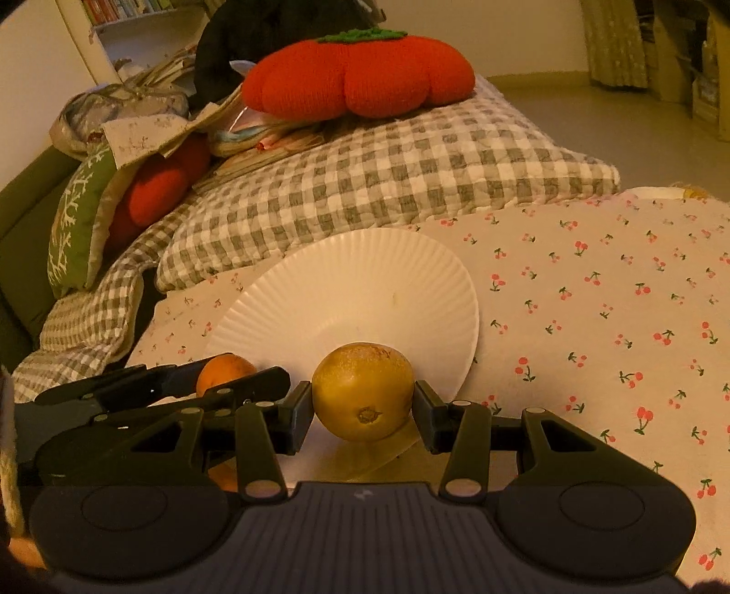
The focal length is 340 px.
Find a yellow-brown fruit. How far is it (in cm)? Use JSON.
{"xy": [364, 391], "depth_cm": 12.7}
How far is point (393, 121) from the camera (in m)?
0.394
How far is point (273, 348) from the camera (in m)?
0.267
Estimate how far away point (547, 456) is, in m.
0.061
